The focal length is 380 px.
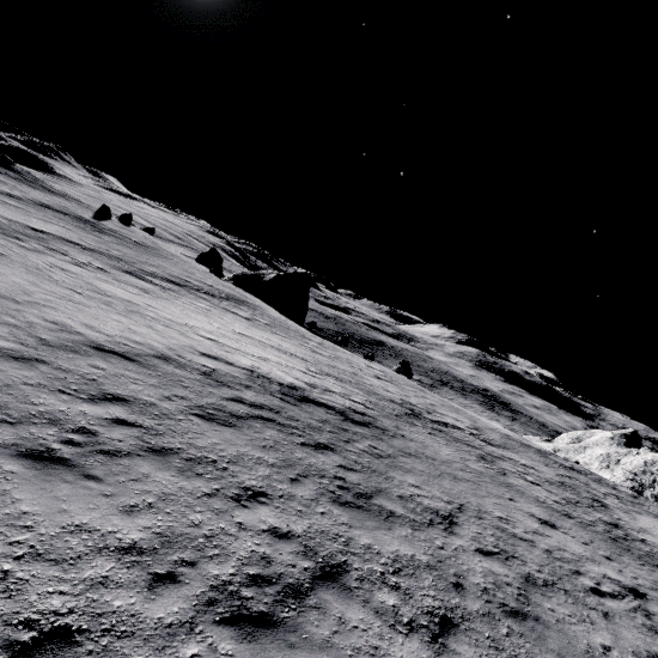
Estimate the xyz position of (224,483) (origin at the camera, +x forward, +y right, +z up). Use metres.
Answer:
(7.62, -2.08, -3.13)

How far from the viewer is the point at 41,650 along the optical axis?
3750mm

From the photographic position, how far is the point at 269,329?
2718 cm

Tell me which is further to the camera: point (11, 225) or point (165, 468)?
point (11, 225)

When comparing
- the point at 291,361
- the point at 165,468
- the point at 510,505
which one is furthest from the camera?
the point at 291,361

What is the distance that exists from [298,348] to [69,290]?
1270cm

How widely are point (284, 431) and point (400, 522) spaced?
13.8ft

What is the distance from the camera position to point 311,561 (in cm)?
647

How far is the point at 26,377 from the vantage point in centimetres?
841

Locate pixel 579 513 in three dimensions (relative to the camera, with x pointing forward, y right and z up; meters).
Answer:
(16.17, 11.28, -8.36)

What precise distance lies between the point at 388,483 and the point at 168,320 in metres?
12.5

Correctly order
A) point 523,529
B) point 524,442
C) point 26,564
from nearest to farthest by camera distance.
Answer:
point 26,564, point 523,529, point 524,442

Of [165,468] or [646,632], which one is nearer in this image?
[165,468]

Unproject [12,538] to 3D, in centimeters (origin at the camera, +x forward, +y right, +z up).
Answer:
(476, -386, -259)

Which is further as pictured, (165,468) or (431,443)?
(431,443)

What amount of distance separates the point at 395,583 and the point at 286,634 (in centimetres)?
268

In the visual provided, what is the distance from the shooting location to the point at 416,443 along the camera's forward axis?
16131 millimetres

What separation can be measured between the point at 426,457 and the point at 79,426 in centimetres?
1180

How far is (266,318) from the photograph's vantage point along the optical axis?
31.2 metres

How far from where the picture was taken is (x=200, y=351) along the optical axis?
15518 mm

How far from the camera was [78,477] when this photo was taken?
6192 millimetres

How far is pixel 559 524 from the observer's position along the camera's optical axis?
45.3ft

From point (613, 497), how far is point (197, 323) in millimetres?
26734
